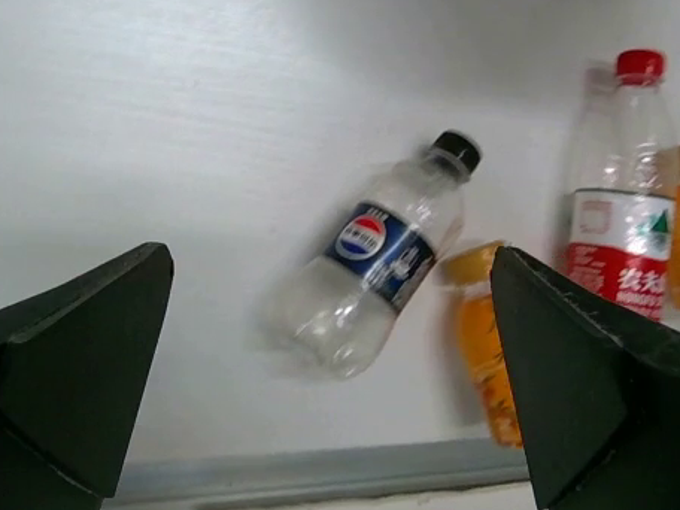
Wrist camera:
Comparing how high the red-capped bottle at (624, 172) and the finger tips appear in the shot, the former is higher.
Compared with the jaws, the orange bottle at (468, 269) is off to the right.
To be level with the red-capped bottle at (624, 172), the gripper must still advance 0.173m.
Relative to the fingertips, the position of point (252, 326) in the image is lower.
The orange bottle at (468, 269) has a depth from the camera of 0.354m.
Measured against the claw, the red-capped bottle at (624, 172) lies right.
